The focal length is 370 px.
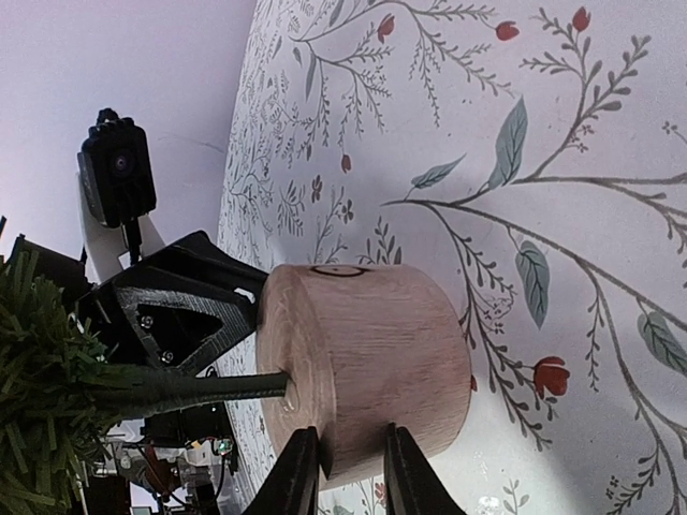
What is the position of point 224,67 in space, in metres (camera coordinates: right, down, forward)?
(-0.209, -0.328, 0.557)

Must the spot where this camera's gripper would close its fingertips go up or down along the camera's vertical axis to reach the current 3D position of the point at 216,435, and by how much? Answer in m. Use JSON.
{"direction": "down", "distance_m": 0.236}

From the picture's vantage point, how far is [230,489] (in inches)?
22.50

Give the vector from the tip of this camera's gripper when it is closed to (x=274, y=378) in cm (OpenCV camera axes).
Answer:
(-2.5, -1.2, 2.1)

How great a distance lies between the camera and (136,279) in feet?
0.518

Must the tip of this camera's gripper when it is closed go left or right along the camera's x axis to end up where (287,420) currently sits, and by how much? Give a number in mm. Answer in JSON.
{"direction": "left", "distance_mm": 21}

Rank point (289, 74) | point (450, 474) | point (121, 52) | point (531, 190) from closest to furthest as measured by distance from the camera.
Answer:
1. point (531, 190)
2. point (450, 474)
3. point (289, 74)
4. point (121, 52)

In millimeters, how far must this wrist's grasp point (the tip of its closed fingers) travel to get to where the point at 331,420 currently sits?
12

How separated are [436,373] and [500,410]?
24 millimetres

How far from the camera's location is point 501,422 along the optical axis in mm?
96

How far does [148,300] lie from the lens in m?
0.157

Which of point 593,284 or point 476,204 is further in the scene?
point 476,204

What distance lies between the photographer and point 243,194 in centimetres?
42.0

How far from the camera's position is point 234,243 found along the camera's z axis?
1.516ft

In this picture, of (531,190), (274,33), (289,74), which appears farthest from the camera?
(274,33)

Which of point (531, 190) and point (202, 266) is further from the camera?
point (202, 266)

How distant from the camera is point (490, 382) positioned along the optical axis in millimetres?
102

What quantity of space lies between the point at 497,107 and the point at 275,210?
0.225 m

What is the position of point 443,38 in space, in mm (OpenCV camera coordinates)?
(38, -84, 121)

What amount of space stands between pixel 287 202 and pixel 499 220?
0.195 m

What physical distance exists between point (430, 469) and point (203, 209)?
646mm

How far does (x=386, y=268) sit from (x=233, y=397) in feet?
0.228

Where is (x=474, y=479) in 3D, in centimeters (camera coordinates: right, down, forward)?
(4.3, 7.5, 10.1)

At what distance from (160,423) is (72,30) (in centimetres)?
65.4

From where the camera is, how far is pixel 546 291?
3.41 inches

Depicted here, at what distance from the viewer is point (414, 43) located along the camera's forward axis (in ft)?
0.447

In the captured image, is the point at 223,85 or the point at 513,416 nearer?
the point at 513,416
